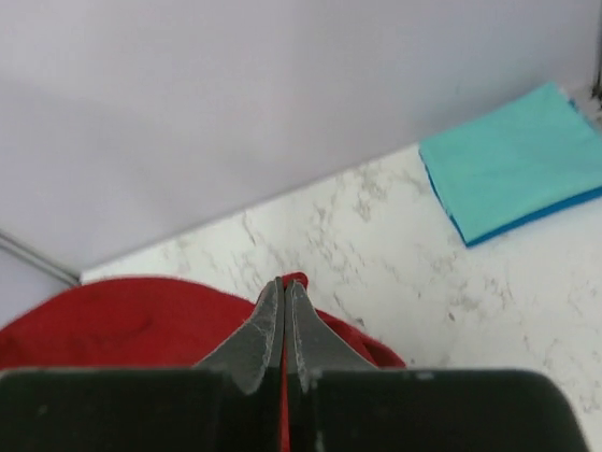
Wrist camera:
Along the camera's viewing axis, the spot at <503, 328> is 54 cm out.
The distance between the lens and the spot at <381, 210> is 73 cm.
The distance between the lens and the spot at <147, 211> is 89 cm.
In the real scene, the spot at <147, 211> and the spot at <463, 357> are separated by 67 cm, point to point.
Going straight from the spot at <381, 210> to the spot at <557, 73> covers 35 cm.
